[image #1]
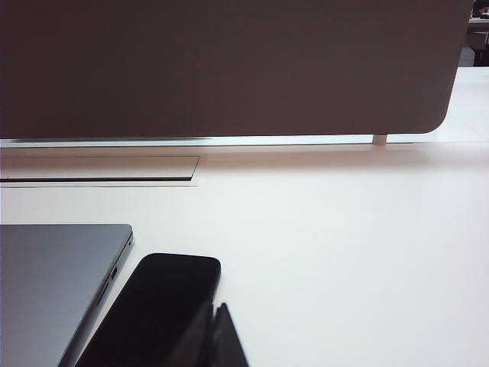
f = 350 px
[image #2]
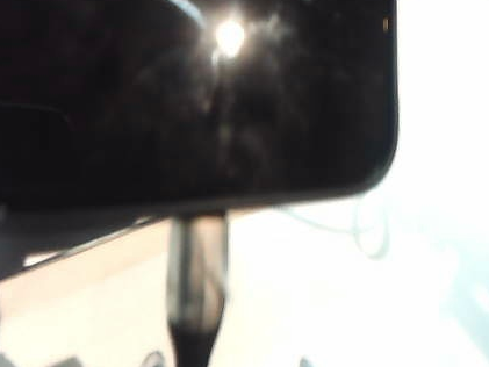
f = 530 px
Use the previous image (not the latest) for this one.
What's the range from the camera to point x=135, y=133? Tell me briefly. The depth of point x=135, y=133 is 62.8 centimetres.
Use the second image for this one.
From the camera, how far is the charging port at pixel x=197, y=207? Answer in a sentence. The distance between the lens and the charging port at pixel x=197, y=207 is 8.3 centimetres.
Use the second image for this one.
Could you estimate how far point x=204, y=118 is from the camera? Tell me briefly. Point x=204, y=118 appears at a camera distance of 8.2 centimetres.
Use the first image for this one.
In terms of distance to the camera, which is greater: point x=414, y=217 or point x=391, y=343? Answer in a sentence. Of point x=414, y=217 and point x=391, y=343, the one with the larger depth is point x=414, y=217.
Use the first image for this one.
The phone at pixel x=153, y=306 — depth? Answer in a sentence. From the lens, the phone at pixel x=153, y=306 is about 28.4 centimetres away.
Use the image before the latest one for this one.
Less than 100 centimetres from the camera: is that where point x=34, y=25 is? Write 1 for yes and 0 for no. 1
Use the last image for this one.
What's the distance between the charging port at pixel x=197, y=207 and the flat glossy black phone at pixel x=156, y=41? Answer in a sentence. Measured in 3D, the distance from the charging port at pixel x=197, y=207 to the flat glossy black phone at pixel x=156, y=41 is 2.6 centimetres.
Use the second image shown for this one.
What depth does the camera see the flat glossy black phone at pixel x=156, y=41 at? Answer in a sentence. The photo places the flat glossy black phone at pixel x=156, y=41 at a depth of 7.8 centimetres.
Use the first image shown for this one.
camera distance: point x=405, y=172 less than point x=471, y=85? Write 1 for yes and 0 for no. 1
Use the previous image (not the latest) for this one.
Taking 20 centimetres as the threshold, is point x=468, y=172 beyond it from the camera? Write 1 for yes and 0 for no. 1
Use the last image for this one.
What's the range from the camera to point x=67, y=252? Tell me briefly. Point x=67, y=252 sits 16.0 centimetres from the camera.
